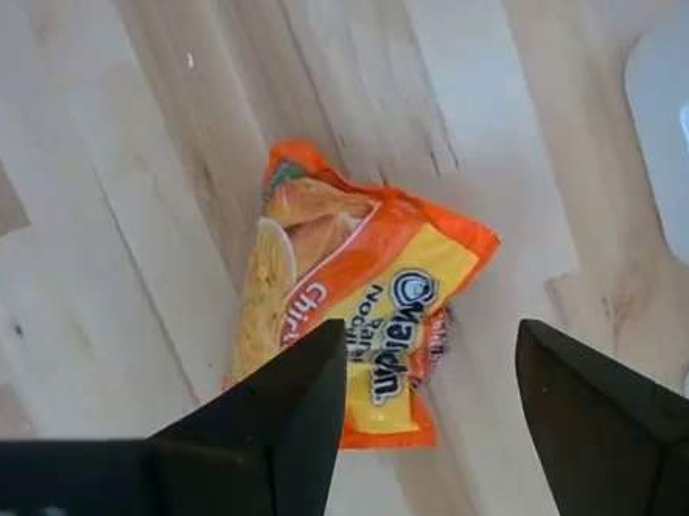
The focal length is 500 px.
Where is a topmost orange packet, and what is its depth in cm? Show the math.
Location: (366, 255)
Edge pixels: (247, 270), (445, 333)
Apparent size = sqrt((445 - 247)**2 + (333 - 270)**2) = 208 px
True size ~ 9.8 cm
Depth = focal length * true size / apparent size = 500 * 9.8 / 208 = 23.6 cm
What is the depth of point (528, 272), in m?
0.26
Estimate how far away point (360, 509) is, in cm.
29.0
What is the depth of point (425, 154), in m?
0.25
